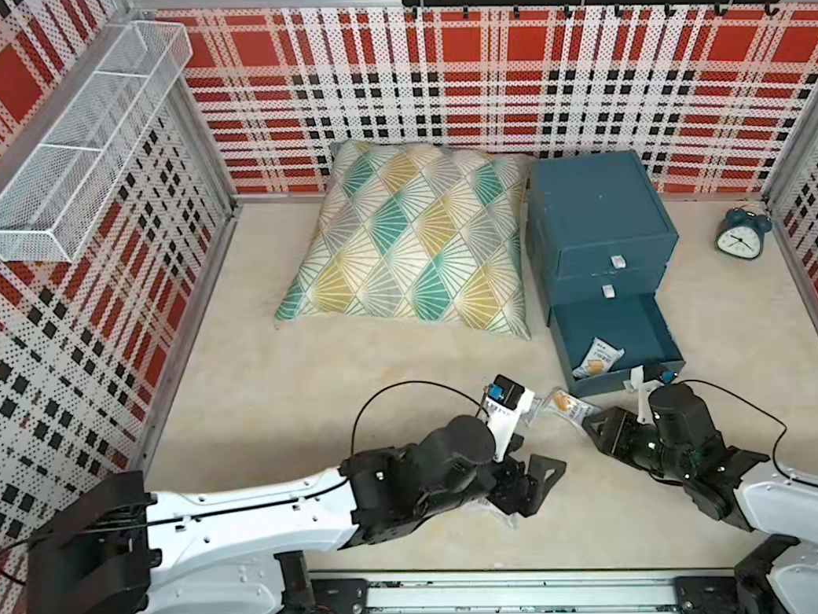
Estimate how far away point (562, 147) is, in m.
1.220
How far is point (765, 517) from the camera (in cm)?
60.0
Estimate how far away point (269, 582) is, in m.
0.619
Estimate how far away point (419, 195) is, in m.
1.009
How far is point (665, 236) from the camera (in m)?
0.880
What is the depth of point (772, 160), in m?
1.219
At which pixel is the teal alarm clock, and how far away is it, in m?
(742, 233), 1.098 m
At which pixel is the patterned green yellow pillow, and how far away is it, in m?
(410, 233), 0.962 m
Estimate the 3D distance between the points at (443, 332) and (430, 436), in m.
0.459
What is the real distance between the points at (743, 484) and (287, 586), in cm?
51.2
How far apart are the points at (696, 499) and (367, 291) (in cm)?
55.9
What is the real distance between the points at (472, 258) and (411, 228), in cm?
11.5
